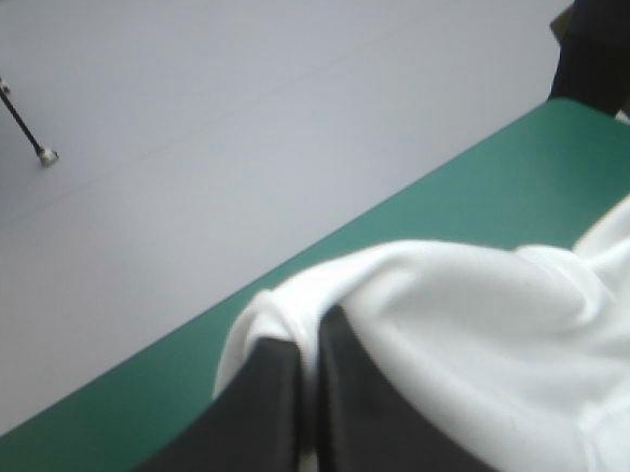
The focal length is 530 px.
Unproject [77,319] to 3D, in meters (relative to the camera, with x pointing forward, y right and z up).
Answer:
(1.754, -0.772, -0.270)

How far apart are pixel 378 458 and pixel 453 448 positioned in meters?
0.010

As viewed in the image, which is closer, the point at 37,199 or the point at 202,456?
the point at 202,456

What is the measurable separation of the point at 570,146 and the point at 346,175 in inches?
50.52

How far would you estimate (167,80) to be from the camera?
283.5 cm

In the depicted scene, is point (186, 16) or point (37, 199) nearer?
point (37, 199)

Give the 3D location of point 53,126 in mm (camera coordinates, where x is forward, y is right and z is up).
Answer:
(2691, -1332, 560)

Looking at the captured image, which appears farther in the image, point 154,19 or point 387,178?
point 154,19

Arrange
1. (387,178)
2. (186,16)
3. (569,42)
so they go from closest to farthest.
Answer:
(569,42)
(387,178)
(186,16)

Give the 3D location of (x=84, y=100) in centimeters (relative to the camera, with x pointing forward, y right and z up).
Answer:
(282.6, -123.6, 72.8)

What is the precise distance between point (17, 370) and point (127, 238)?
566 millimetres

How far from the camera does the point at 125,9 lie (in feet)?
11.763

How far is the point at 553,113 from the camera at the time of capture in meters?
0.859

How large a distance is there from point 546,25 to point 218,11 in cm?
194.2

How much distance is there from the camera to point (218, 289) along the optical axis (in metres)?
1.739

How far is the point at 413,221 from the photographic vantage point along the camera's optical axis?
0.755m

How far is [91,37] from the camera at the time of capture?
11.019ft

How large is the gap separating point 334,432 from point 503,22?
9.916 feet

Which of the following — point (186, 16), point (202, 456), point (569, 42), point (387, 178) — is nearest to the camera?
point (202, 456)

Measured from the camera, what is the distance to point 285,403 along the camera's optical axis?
3.16 inches

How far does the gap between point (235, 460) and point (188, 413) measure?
23.10 inches

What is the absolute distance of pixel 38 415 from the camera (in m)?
0.640

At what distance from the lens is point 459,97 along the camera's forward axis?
2303mm
